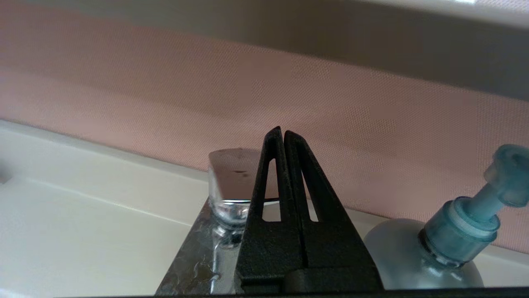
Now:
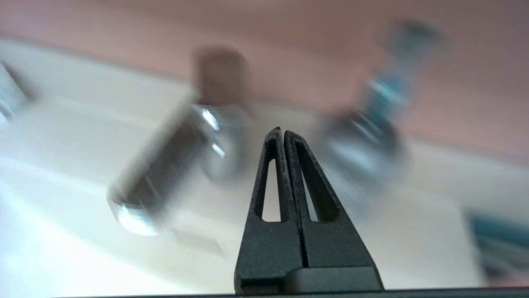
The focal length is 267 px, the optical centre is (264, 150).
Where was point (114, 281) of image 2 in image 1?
out of view
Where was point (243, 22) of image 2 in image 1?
[271, 118]
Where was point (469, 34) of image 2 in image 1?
out of view
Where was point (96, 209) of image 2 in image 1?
out of view
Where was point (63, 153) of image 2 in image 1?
[31, 259]
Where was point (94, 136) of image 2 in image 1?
[75, 232]
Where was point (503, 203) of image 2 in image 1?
out of view
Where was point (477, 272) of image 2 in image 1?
out of view
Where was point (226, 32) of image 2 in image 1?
[248, 125]
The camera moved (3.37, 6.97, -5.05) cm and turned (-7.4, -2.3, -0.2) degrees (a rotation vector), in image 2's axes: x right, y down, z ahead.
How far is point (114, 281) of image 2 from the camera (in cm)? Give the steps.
Match in image 1: out of view, so can't triangulate
Estimated depth ~ 34.1 cm
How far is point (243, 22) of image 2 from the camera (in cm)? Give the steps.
Match in image 1: (271, 118)
Lens distortion: small
With the camera's turn undone = (271, 118) rotated by (7.4, 2.3, 0.2) degrees = (282, 82)
Shift in y = 82 - 22 = 60 px
Pixels from centre = 82 - 150 = -68 px
Depth = (focal length * move down - pixels from centre * move ahead) / shift = (267 * 6.97 - (-68) * (-5.05)) / 60 = (1860.99 - 343.4) / 60 = 1517.59 / 60 = 25.3 cm
